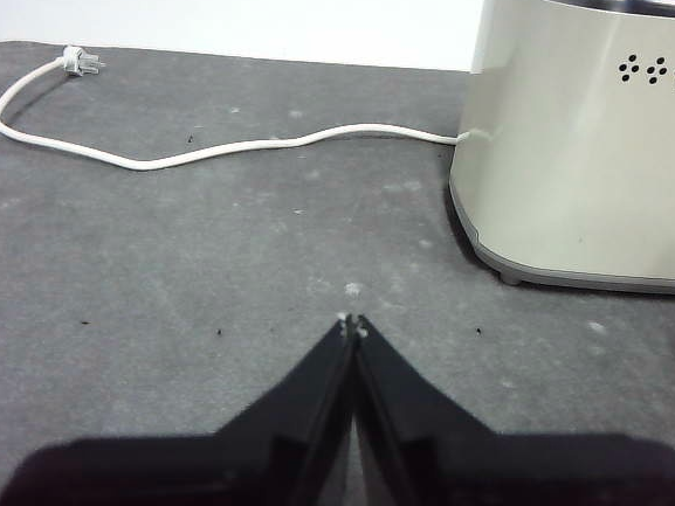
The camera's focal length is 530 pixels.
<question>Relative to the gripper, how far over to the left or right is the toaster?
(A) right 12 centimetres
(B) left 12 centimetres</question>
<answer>A</answer>
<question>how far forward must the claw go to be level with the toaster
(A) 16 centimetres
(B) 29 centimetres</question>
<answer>A</answer>
